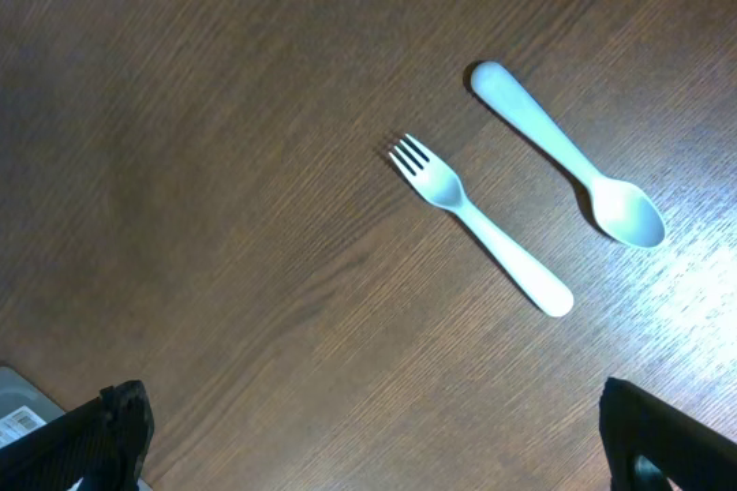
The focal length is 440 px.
How far in front of the end effector tip, along its axis, is the white spoon seen at (628, 216), in cm? 19.4 centimetres
How far in front of the end effector tip, along its axis, is the white fork seen at (433, 179), in cm? 21.1 centimetres
Give the lateral move that would center the gripper on the white spoon seen at (628, 216). [cm] 16.8 centimetres to the right
which way to nudge the arm for the white fork seen at (433, 179), left or right Right
